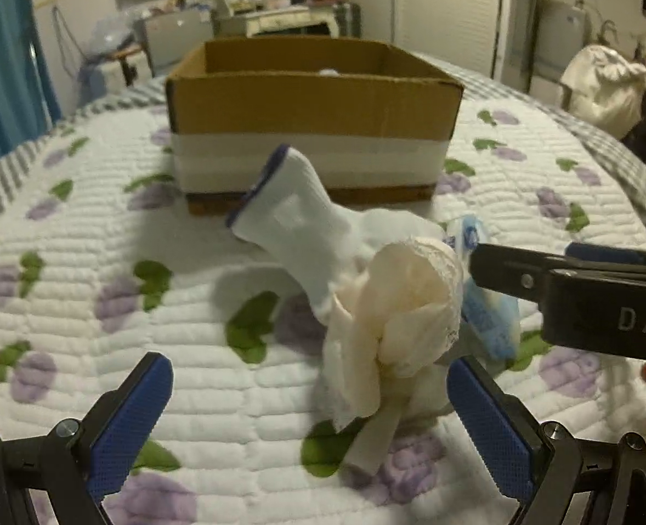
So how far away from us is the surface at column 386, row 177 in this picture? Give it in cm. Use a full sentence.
The distance between the lens and the surface at column 386, row 177 is 25.7cm.

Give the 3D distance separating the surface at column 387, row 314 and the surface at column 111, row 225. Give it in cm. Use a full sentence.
The surface at column 111, row 225 lies at a distance from the surface at column 387, row 314 of about 24.2cm.

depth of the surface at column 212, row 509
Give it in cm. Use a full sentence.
The distance between the lens and the surface at column 212, row 509 is 11.8cm.

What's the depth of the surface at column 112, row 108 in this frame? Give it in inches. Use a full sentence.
Seen from the camera, the surface at column 112, row 108 lies at a depth of 15.5in.

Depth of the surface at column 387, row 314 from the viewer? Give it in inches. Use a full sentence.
Measured from the camera, the surface at column 387, row 314 is 5.1in away.

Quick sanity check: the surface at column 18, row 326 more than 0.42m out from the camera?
No.

